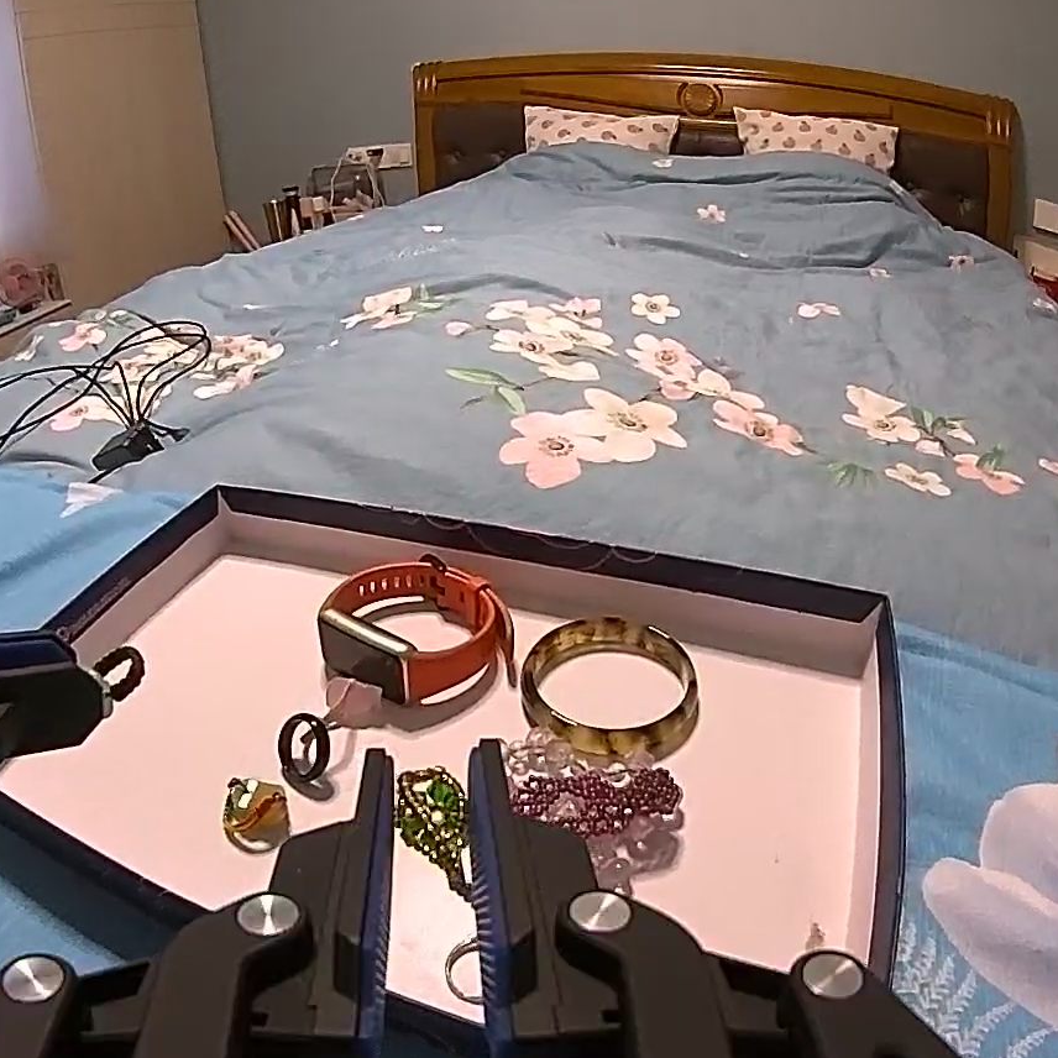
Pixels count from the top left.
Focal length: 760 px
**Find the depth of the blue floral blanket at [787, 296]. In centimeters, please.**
Around 96.9 centimeters

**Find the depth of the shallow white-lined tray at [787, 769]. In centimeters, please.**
Around 22.4 centimeters

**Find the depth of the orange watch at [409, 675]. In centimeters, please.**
Around 25.5 centimeters

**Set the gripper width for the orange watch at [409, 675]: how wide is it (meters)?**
Around 0.069 meters

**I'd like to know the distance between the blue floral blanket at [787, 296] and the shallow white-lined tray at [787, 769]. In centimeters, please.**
Around 98.2 centimeters

